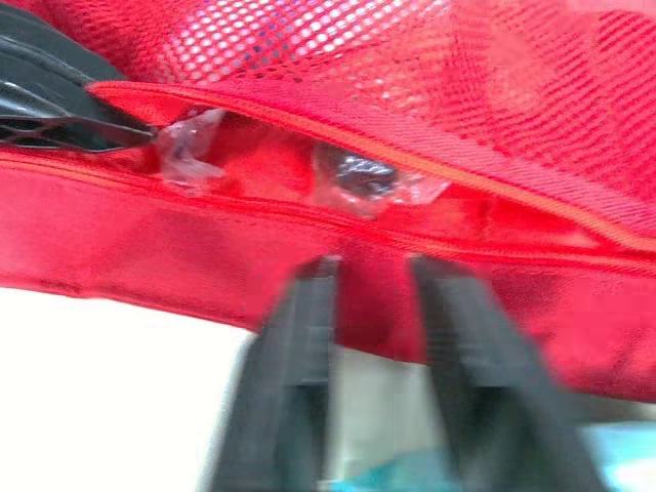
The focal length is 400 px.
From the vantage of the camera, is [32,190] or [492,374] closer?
[492,374]

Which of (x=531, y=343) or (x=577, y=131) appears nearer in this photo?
(x=531, y=343)

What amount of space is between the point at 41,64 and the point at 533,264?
5.38 inches

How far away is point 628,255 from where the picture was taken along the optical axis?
4.15 inches

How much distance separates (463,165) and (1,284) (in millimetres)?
147

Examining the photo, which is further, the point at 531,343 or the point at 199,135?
the point at 199,135

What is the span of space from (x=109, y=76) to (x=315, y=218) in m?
0.065

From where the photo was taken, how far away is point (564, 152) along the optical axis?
5.05 inches

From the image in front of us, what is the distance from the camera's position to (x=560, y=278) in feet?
0.355

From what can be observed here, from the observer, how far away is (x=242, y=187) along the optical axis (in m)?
0.125

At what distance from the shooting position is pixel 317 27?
0.129 meters

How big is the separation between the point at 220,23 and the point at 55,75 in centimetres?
5.4

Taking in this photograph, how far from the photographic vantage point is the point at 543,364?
0.201ft

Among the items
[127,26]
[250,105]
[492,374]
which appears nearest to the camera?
[492,374]

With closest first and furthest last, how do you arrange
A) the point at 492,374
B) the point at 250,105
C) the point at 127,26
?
the point at 492,374, the point at 250,105, the point at 127,26

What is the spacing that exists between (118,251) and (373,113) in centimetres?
8.6

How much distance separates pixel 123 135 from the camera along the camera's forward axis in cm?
10.5

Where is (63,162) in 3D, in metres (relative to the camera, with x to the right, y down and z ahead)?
(-0.078, -0.024, 0.116)

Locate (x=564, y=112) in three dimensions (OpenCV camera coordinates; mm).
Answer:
(77, -43, 130)

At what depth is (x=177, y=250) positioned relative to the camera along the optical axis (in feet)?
0.387

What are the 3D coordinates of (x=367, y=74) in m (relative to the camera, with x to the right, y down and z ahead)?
(0.012, -0.054, 0.127)

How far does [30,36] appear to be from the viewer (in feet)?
0.317
